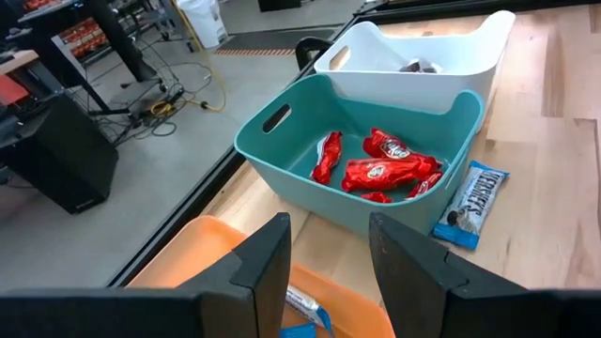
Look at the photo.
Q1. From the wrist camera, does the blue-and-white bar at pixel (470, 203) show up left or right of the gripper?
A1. Right.

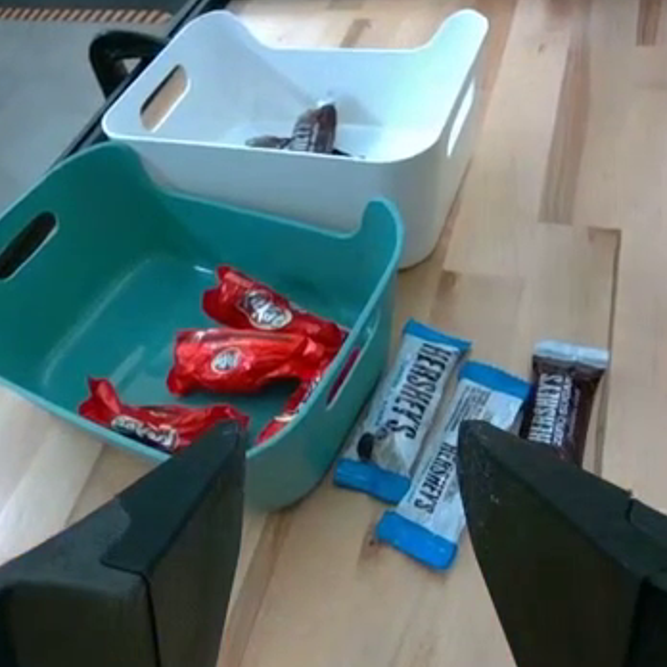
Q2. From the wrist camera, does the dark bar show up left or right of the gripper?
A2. Right.

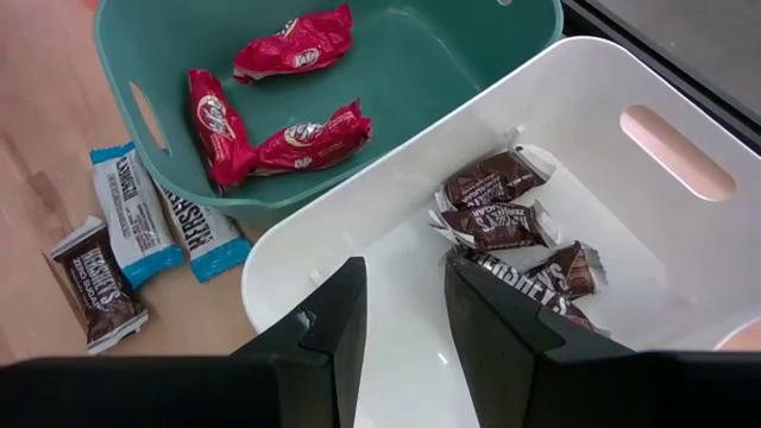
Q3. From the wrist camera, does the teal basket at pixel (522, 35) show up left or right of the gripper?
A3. Right.

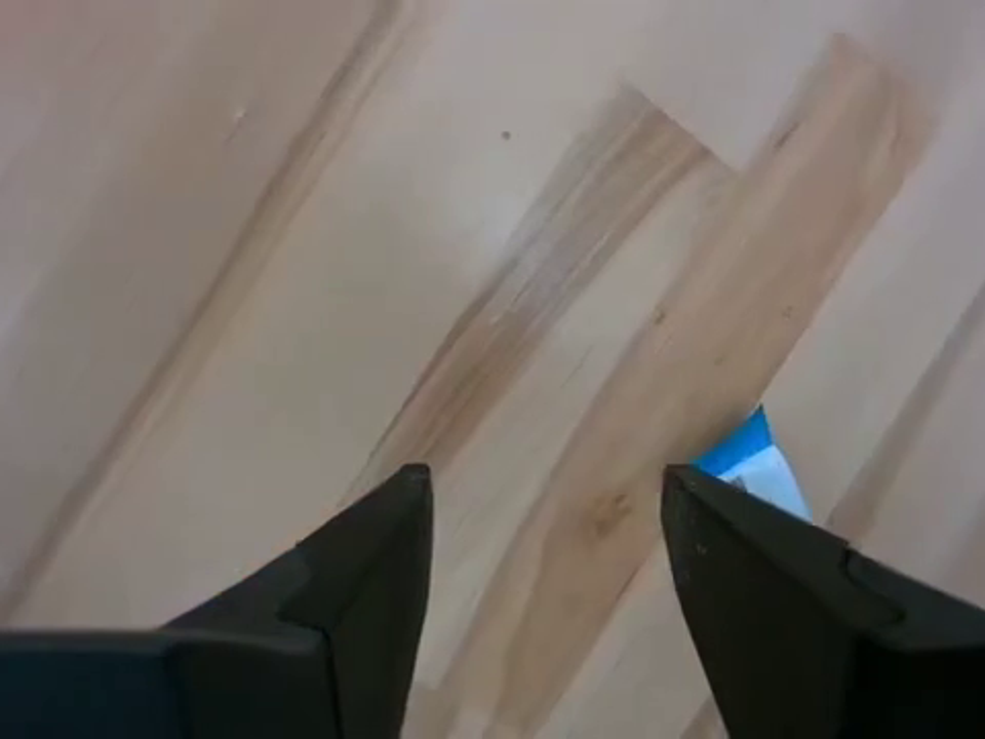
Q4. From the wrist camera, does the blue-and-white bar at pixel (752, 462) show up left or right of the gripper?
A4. Right.

